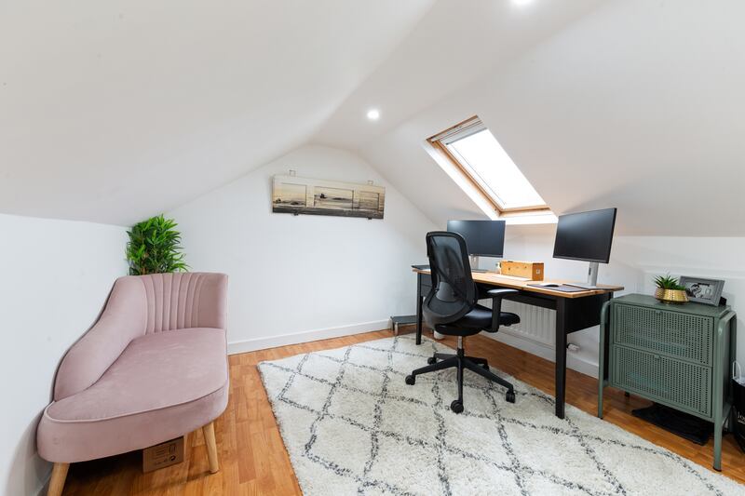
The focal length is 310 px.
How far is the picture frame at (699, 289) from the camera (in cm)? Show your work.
Edge pixels: (678, 282), (723, 288)
Actual span ≈ 27.4 cm
Span in the image = √((723 - 678)² + (288 - 282)²) = 45 px
Depth = focal length × actual span / span in the image = 310 × 27.4 / 45 = 188.8 cm
